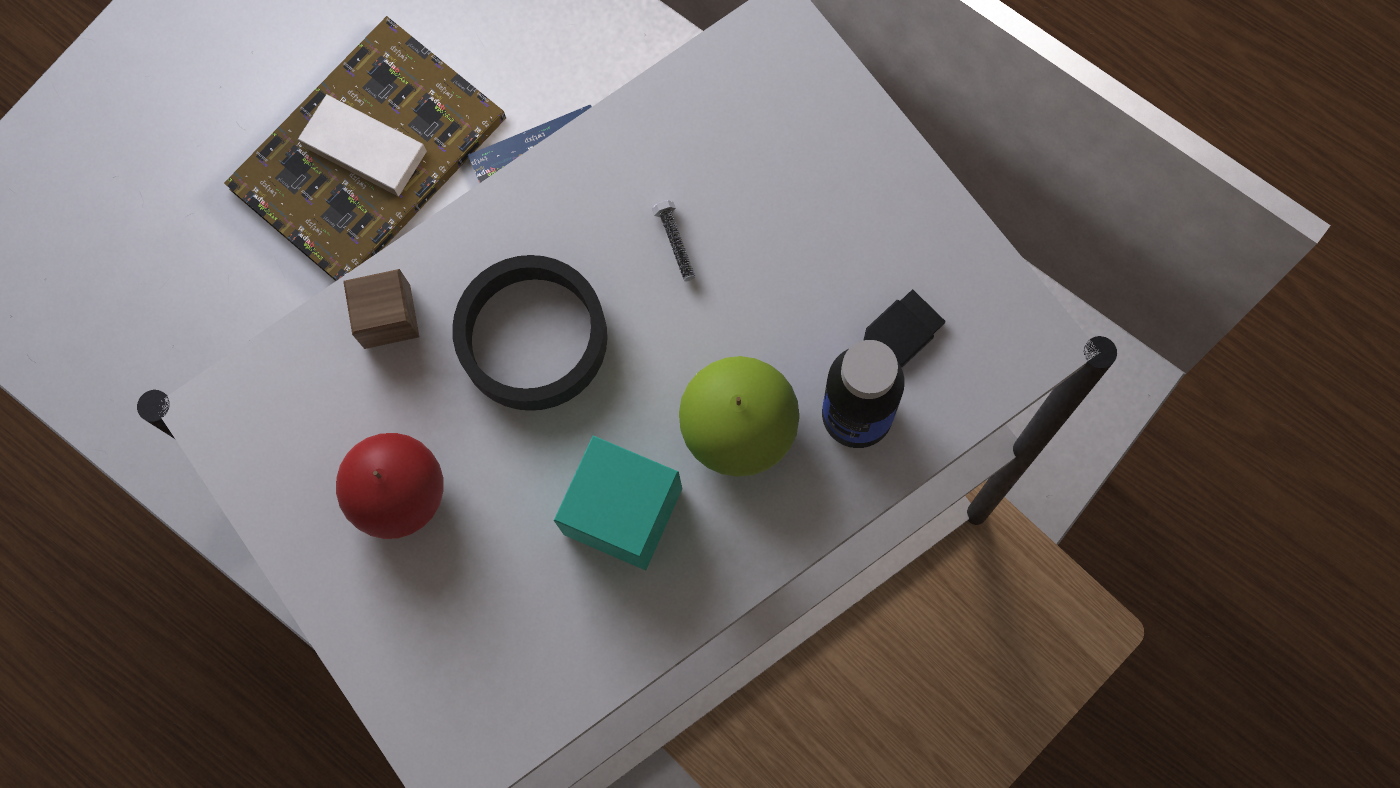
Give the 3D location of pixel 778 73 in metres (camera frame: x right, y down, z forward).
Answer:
(0.050, -0.205, 1.055)

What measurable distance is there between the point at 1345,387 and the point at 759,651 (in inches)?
47.57

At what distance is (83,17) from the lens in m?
2.542

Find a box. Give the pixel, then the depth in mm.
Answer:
[362, 145], 1634 mm

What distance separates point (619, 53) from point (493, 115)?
146 mm

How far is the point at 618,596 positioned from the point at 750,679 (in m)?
0.571

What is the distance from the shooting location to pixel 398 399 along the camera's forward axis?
39.79 inches

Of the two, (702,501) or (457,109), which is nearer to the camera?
(702,501)

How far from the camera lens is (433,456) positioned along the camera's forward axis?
3.173 feet

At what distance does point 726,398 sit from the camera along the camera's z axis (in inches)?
36.92

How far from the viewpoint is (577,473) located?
37.04 inches

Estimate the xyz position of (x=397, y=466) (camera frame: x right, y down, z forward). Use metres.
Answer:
(-0.173, 0.041, 0.943)

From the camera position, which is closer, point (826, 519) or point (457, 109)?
point (826, 519)

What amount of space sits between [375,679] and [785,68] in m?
0.457

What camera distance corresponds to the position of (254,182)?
1.650 m

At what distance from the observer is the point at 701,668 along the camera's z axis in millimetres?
1246

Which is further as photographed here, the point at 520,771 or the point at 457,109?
the point at 457,109

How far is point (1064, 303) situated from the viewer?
161.2cm
